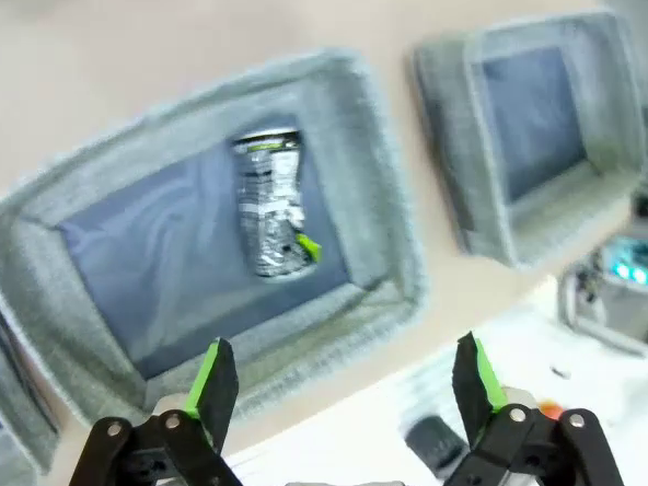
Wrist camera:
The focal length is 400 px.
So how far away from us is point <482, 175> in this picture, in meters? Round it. 0.31 meters
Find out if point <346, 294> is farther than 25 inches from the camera No
